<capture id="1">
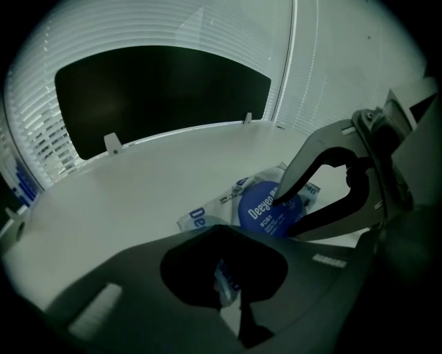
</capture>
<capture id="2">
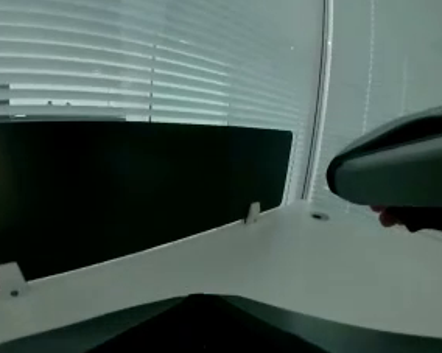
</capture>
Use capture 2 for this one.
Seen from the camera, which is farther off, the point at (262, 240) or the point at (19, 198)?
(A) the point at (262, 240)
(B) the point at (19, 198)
(A) the point at (262, 240)
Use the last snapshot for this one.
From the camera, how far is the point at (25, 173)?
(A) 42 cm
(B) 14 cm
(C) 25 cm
(C) 25 cm
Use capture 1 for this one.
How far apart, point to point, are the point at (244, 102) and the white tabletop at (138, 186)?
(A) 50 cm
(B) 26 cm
(A) 50 cm
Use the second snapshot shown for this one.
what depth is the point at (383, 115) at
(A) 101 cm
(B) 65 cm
(B) 65 cm
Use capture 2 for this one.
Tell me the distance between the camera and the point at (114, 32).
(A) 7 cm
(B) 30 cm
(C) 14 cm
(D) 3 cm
(B) 30 cm
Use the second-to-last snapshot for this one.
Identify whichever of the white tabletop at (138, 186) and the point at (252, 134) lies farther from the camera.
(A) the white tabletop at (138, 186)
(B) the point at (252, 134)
(B) the point at (252, 134)
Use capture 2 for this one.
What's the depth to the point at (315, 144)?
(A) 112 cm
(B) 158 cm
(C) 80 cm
(C) 80 cm
